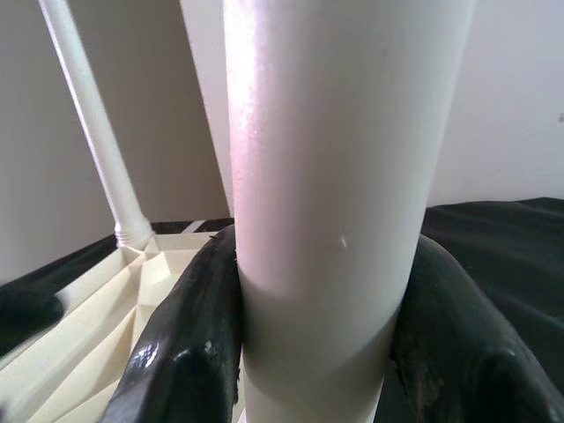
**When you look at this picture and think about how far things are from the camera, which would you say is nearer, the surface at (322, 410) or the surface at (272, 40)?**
the surface at (272, 40)

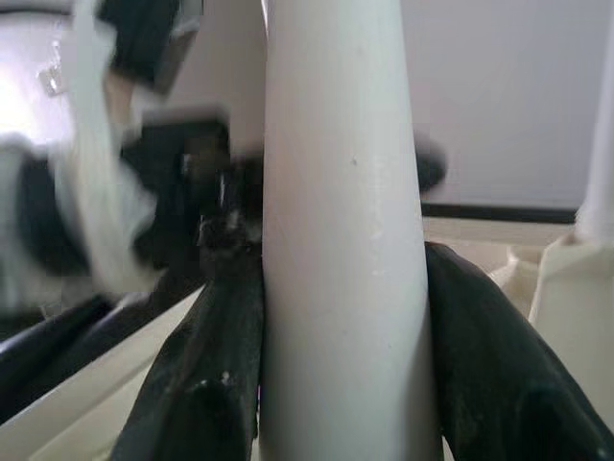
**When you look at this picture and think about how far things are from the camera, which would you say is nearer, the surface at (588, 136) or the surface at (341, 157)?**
the surface at (341, 157)

